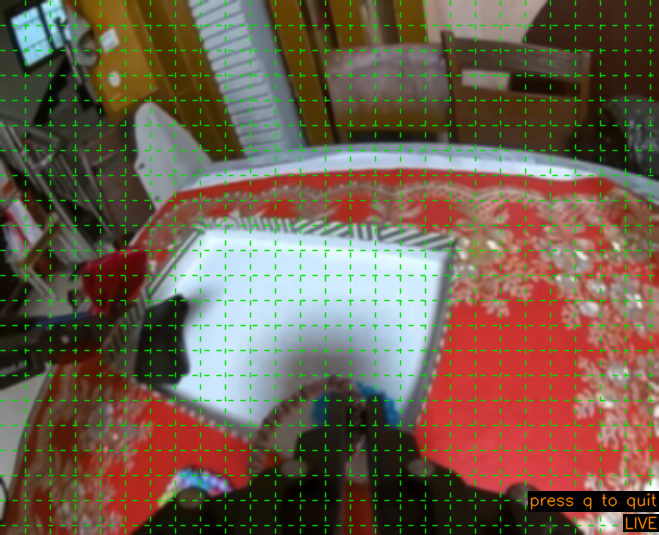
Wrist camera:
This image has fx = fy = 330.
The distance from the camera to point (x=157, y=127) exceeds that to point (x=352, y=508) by 25.1 in.
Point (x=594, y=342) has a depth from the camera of 8.8 in.
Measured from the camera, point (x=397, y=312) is 11.6 in away.
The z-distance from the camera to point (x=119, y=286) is 7.7 in.
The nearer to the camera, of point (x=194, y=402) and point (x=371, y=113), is point (x=194, y=402).
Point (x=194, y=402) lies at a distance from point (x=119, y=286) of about 5.5 in.
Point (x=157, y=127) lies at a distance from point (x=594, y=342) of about 42.1 in.
